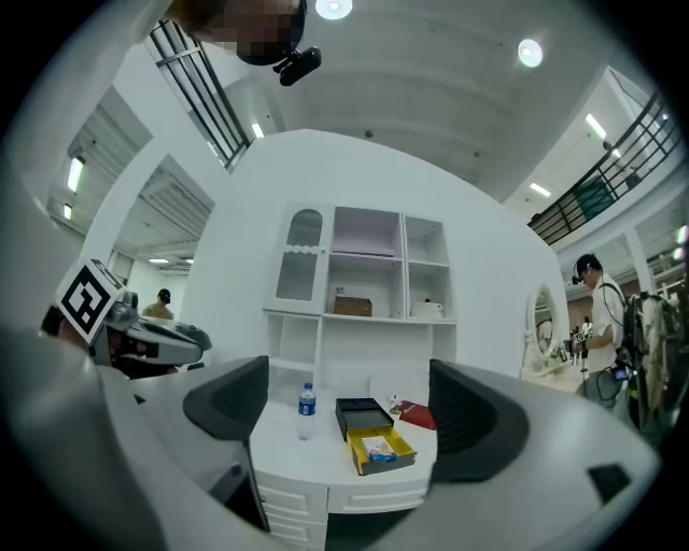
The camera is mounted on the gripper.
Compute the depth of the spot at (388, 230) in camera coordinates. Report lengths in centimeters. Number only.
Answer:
110.0
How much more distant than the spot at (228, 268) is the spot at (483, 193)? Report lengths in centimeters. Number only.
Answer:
27.2
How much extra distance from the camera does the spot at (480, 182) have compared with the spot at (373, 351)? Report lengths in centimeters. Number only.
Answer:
270.3
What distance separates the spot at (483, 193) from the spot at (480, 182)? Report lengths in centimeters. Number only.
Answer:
383.5
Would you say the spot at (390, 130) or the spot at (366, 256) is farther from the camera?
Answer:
spot at (390, 130)
